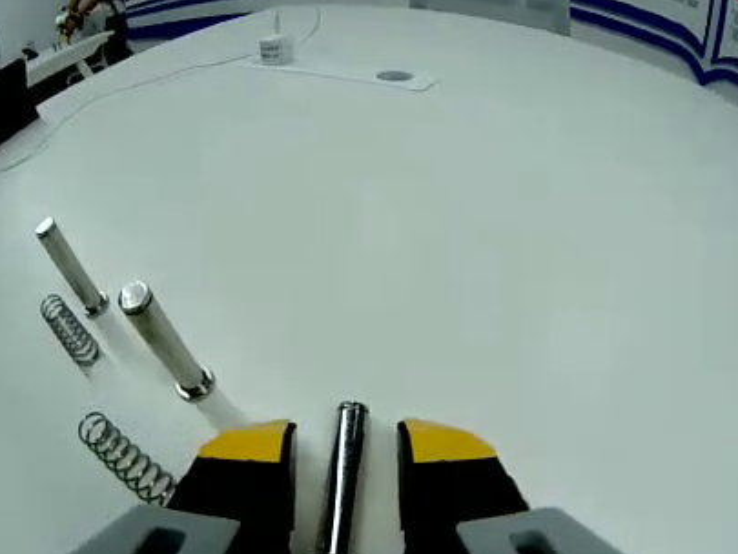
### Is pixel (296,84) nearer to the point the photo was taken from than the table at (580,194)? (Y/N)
N

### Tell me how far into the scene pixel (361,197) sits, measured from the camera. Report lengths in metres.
0.229m

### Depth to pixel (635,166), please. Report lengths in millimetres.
261mm

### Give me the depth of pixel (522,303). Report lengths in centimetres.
17.1cm

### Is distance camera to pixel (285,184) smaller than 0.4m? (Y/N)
Y

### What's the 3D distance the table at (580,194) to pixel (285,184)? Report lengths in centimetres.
20.1cm

